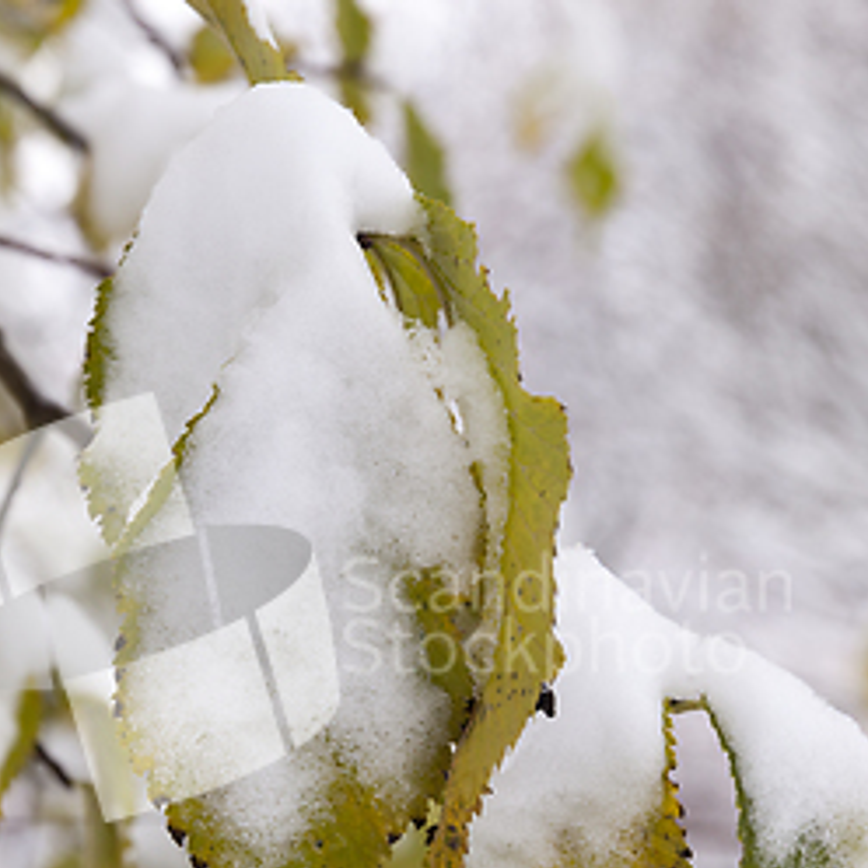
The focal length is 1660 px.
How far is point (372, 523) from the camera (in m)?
0.170
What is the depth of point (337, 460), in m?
0.172
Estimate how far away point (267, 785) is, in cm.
16.8
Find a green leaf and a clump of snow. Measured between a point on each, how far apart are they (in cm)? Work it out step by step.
Green leaf: pixel (512, 544), depth ≈ 16.2 cm
Clump of snow: pixel (292, 449), depth ≈ 16.9 cm
Offset in the image plane ≈ 2.4 cm
Depth offset = 16.9 - 16.2 = 0.7 cm
Straight-line distance = sqrt(offset in the image plane^2 + depth offset^2) = sqrt(2.4^2 + 0.7^2) = 2.5 cm
